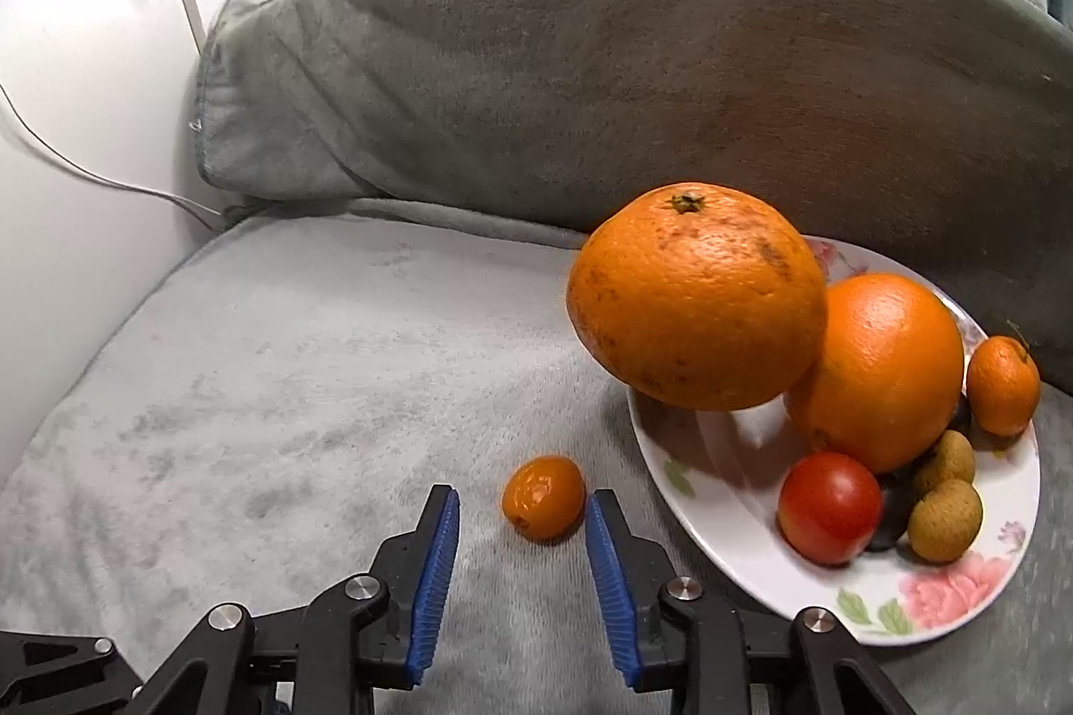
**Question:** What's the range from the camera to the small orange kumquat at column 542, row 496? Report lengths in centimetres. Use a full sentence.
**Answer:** Seen from the camera, the small orange kumquat at column 542, row 496 lies at a depth of 14cm.

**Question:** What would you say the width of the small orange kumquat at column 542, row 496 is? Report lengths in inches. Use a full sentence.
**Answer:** The small orange kumquat at column 542, row 496 is approximately 1in in width.

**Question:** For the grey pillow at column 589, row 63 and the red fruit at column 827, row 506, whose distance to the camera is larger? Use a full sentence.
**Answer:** Depth comparison of the grey pillow at column 589, row 63 and the red fruit at column 827, row 506: the farther is the grey pillow.

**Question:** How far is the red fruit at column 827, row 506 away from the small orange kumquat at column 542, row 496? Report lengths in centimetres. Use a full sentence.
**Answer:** Between the red fruit at column 827, row 506 and the small orange kumquat at column 542, row 496, the distance is 8cm.

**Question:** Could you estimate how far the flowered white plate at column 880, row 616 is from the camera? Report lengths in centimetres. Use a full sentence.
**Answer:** The depth of the flowered white plate at column 880, row 616 is 8cm.

